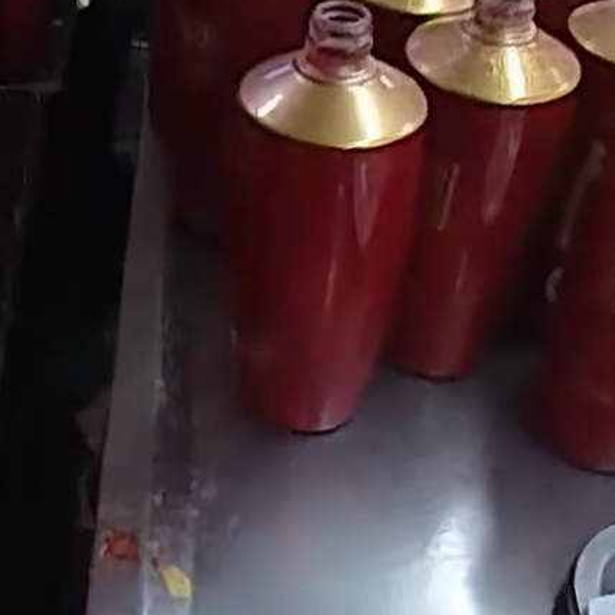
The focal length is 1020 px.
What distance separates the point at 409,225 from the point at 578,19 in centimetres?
14.3

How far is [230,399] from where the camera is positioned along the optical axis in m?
0.53

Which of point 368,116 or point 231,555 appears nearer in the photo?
point 368,116

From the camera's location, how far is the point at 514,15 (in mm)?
451

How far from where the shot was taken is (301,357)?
508 millimetres

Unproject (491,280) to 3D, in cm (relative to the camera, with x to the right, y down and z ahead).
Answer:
(9.7, -1.4, 54.5)

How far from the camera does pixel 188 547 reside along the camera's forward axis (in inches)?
17.87

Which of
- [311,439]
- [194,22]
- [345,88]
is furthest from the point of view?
[194,22]

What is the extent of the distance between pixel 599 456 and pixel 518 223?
123 millimetres

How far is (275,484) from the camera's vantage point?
484 mm

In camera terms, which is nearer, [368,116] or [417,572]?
[368,116]

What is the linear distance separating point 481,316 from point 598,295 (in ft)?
0.35

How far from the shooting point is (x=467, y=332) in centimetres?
54.5

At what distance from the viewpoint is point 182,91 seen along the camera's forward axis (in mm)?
608

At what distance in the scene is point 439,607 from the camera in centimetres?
44.1

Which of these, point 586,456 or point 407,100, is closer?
point 407,100

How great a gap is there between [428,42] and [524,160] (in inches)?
2.75

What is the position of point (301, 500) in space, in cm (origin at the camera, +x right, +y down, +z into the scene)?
(-0.3, 9.1, 47.7)

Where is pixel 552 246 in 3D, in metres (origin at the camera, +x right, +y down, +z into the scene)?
(0.126, -0.031, 0.532)

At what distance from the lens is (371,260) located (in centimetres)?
47.0

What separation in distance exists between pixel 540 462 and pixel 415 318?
9.4 cm

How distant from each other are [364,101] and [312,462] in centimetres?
18.1

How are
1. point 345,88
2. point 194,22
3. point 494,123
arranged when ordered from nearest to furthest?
point 345,88, point 494,123, point 194,22
